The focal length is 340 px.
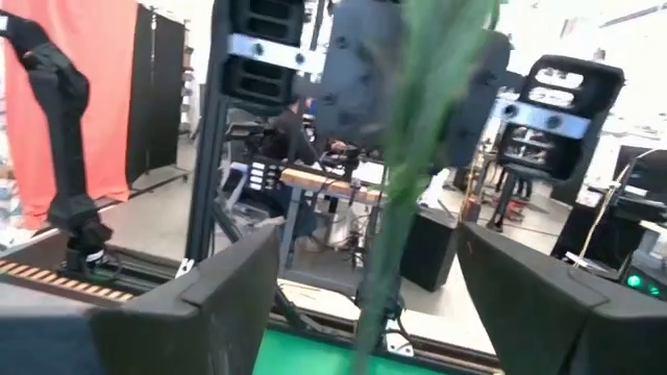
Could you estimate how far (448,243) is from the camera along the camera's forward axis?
2498mm

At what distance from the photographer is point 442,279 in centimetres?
269.9

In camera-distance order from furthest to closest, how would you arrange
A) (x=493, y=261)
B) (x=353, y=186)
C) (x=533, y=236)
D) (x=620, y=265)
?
1. (x=533, y=236)
2. (x=620, y=265)
3. (x=353, y=186)
4. (x=493, y=261)

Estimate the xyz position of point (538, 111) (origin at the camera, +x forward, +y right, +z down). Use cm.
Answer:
(14.1, 8.7, -3.1)

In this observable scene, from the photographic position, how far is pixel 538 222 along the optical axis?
15.627ft

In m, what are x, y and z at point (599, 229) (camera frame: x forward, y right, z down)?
(3.343, 2.686, 0.447)

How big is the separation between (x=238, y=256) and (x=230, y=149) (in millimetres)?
2140

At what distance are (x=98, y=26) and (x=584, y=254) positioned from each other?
188.87 inches

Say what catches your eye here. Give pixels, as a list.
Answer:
- blurred green stem (411, 156)

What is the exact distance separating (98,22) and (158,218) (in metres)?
1.518

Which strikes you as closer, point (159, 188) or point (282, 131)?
point (282, 131)

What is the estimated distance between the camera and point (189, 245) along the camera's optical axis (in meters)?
0.626

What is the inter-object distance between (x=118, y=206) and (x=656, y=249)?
15.213 ft

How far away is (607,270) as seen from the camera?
3272mm

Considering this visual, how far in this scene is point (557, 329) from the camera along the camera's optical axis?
0.064m

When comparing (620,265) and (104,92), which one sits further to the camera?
(620,265)

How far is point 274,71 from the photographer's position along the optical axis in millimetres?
155

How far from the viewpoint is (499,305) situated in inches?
3.26
